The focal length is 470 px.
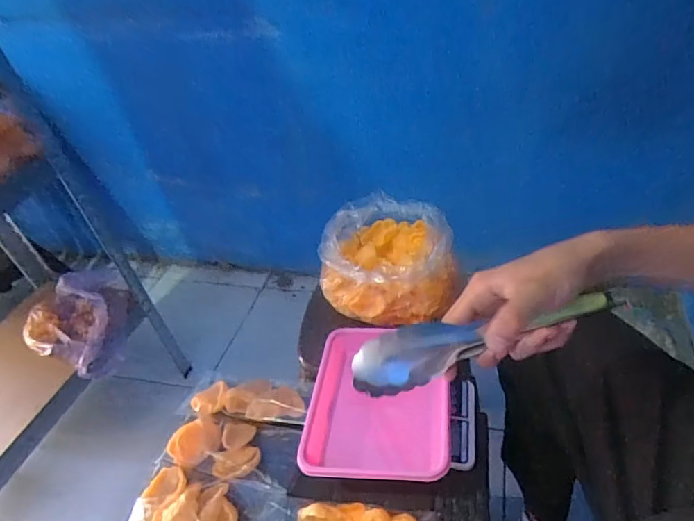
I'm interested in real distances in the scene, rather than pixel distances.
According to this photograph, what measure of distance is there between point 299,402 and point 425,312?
0.229 meters

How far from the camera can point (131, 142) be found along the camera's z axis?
1.507 meters

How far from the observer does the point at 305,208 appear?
1.487 m

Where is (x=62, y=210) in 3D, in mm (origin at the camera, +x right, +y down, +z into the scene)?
(-989, -173, 1731)

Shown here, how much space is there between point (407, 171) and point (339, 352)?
713 mm

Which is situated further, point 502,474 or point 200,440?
point 502,474

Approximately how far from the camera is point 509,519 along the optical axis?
3.083 feet

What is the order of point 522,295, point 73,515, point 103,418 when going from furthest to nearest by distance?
point 103,418
point 73,515
point 522,295

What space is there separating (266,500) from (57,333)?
748mm

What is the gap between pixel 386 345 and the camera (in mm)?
344

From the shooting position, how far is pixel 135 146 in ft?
4.977

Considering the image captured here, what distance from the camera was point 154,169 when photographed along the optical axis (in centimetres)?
159.1

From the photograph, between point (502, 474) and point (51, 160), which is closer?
point (502, 474)

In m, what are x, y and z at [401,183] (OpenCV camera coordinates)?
(0.158, -0.221, 1.321)

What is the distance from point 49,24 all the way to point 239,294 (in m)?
0.933

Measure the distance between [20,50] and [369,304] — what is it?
4.006ft

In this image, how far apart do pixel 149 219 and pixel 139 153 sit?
291mm

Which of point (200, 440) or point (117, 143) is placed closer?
point (200, 440)

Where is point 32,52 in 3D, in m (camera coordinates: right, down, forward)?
(-0.818, -0.544, 1.303)

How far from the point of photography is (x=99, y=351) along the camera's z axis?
1072mm

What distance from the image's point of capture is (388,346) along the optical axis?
1.131 feet

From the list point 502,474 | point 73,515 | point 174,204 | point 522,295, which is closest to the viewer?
point 522,295

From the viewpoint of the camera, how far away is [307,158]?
125.4 cm
